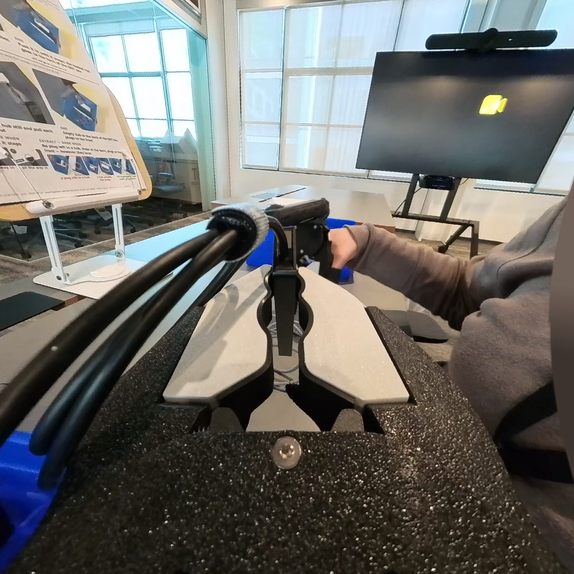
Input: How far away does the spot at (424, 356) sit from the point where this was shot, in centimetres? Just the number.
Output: 7.4
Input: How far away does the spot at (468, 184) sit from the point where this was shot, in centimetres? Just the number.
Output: 335.4
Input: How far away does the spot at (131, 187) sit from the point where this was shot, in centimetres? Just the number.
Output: 53.4
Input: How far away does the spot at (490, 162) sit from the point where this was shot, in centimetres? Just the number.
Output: 229.3
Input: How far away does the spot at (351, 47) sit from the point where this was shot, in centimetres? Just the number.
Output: 328.8
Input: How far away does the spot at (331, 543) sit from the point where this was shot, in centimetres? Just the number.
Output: 3.8
